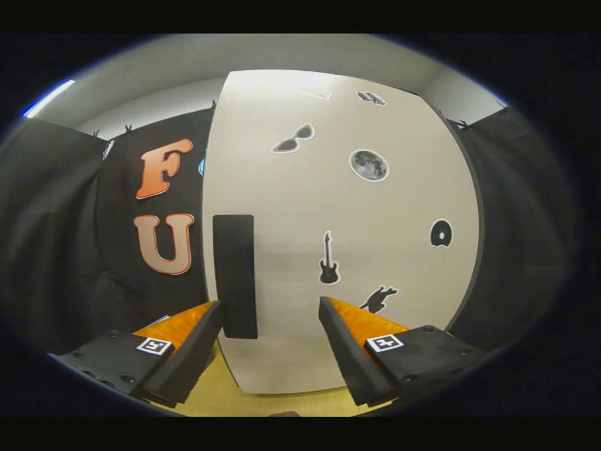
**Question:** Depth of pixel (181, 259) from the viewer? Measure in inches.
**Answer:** approximately 26.9 in

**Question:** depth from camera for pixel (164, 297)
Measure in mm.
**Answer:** approximately 681 mm

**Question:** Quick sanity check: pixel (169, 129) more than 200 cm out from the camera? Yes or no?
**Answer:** no

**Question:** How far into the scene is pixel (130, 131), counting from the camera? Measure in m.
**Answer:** approximately 0.788 m

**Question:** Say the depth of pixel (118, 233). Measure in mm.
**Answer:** approximately 681 mm

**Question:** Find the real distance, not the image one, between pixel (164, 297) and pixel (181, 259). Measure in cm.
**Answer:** approximately 23.7 cm

